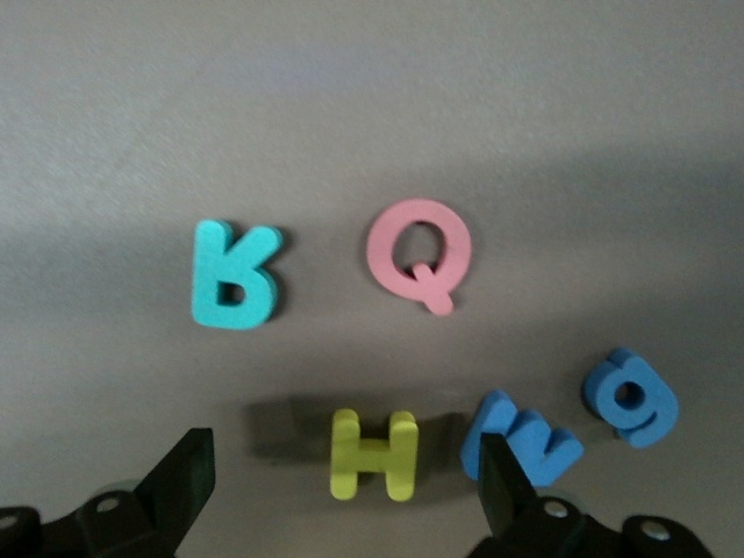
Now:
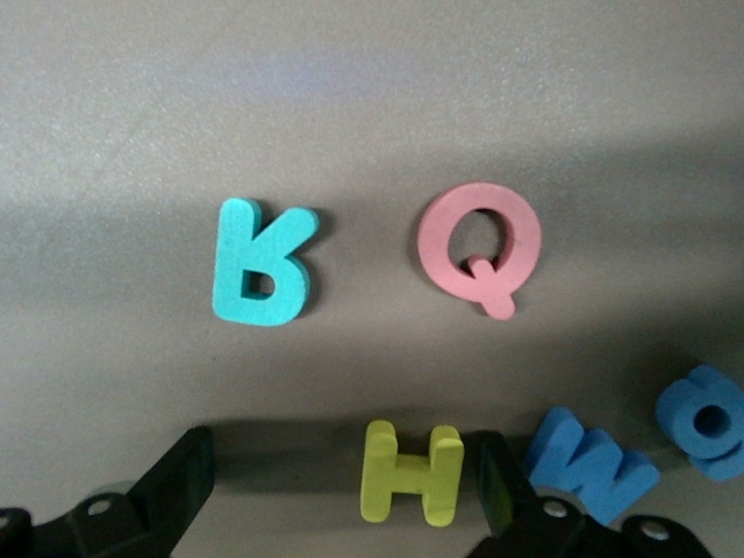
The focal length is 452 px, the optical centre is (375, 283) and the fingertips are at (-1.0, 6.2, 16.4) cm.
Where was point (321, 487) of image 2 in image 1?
[295, 471]
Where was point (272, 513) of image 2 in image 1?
[254, 496]
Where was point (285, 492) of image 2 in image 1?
[264, 476]
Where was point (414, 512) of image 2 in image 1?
[378, 488]
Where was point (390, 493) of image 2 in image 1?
[356, 472]
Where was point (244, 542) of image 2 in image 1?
[230, 524]
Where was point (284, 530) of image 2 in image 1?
[265, 512]
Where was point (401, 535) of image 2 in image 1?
[368, 509]
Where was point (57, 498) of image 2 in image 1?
[60, 494]
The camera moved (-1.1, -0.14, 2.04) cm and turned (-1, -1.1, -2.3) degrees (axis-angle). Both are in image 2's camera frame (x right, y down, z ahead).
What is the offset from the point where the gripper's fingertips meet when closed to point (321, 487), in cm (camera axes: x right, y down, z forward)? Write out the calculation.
Match in image 1: (295, 471)
Lens distortion: small
With the camera's turn undone = (295, 471) rotated by (1, 1.1, 2.3) degrees = (297, 458)
Disparity in y = 458 - 487 = -29 px
Pixels from centre = 458 - 283 = 175 px
Depth = (focal length * move down - pixels from centre * move ahead) / disparity = (452 * (-0.14) - 175 * 2.04) / (-29) = (-63.28 - 357) / (-29) = -420.28 / (-29) = 14.5 cm
Right of the camera = (x - centre x) * depth / focal length = (321 - 375) * 14.5 / 452 = -1.7 cm
Down from the camera = (y - centre y) * depth / focal length = (487 - 283) * 14.5 / 452 = 6.5 cm
Offset = (right, down, depth) - fingertips = (-1.7, 6.5, 14.5) - (-1.0, 6.2, 16.4) = (-0.7, 0.3, -1.9) cm
Between the fingers? yes
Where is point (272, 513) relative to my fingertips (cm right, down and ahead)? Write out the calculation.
Match in image 1: (254, 496)
Lens distortion: small
With the camera's turn undone = (254, 496) rotated by (1, 1.1, 2.3) degrees = (256, 481)
Disparity in y = 481 - 513 = -32 px
Pixels from centre = 481 - 283 = 198 px
Depth = (focal length * move down - pixels from centre * move ahead) / disparity = (452 * (-0.14) - 198 * 2.04) / (-32) = (-63.28 - 403.92) / (-32) = -467.2 / (-32) = 14.6 cm
Right of the camera = (x - centre x) * depth / focal length = (272 - 375) * 14.6 / 452 = -3.3 cm
Down from the camera = (y - centre y) * depth / focal length = (513 - 283) * 14.6 / 452 = 7.4 cm
Offset = (right, down, depth) - fingertips = (-3.3, 7.4, 14.6) - (-1.0, 6.2, 16.4) = (-2.3, 1.2, -1.8) cm
Between the fingers? maybe
